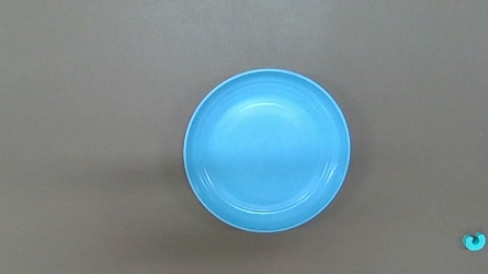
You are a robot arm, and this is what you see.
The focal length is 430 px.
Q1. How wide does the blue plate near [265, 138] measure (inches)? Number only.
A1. 7.7

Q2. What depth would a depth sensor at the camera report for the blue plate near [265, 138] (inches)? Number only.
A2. 20.4

